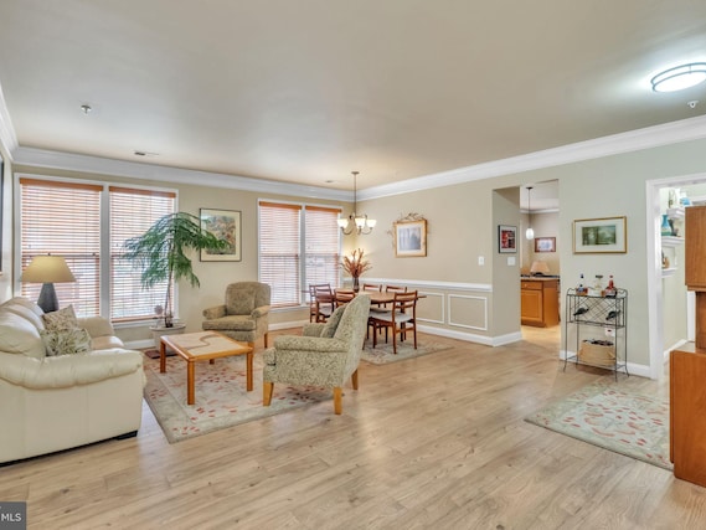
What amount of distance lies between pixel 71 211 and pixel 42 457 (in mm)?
3609

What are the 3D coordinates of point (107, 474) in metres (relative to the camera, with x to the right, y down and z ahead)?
(-1.53, 1.31, 2.30)

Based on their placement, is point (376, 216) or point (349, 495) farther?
point (376, 216)

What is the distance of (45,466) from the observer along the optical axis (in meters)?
2.38

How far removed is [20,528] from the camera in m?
1.81

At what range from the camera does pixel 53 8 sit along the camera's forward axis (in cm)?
203

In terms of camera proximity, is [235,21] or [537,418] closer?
[235,21]

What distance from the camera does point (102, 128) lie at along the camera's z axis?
3890mm

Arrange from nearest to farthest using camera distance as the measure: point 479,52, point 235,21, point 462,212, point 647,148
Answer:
point 235,21 → point 479,52 → point 647,148 → point 462,212

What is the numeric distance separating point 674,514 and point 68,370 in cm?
366

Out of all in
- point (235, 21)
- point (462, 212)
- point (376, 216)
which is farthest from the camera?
point (376, 216)

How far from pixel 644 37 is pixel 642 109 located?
147 centimetres

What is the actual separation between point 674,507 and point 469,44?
2.92m

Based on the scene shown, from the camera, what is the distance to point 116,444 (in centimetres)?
268

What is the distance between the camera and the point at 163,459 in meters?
2.49

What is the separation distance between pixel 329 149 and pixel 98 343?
11.1ft

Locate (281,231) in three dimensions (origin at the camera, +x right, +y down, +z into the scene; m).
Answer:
(-1.34, -0.62, 6.95)

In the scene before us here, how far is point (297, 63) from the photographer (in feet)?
8.85

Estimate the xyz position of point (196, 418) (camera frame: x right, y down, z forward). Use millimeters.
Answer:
(-1294, 1270, 3079)

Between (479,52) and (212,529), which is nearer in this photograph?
(212,529)

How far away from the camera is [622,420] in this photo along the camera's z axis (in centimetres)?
318

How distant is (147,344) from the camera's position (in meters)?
5.49

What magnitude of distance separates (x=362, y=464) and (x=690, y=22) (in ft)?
10.9
